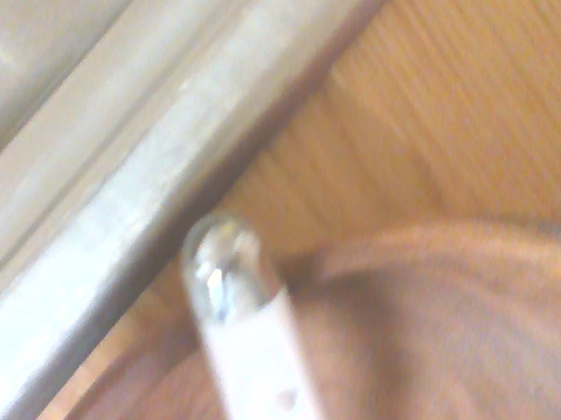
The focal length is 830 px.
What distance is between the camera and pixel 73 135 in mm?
192

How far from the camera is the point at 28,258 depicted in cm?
18.9

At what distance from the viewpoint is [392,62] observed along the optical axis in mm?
212

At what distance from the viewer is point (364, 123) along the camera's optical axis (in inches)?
8.32

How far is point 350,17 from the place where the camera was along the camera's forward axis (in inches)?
7.90

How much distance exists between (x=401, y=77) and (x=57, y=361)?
109 mm

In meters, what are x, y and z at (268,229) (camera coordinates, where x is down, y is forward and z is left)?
(0.005, 0.209, 0.003)

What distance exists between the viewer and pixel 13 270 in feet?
0.617

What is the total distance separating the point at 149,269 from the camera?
197 millimetres

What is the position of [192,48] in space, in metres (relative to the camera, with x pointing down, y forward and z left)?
(-0.038, 0.193, 0.021)

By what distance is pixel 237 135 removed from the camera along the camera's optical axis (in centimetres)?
19.7

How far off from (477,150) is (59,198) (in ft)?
0.343

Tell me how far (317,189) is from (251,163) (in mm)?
18

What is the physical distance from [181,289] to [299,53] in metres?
0.064

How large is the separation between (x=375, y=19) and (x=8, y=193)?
0.099 m

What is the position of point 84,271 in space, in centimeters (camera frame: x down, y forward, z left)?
(1.4, 19.0, 4.5)

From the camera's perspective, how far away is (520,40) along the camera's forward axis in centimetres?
21.6
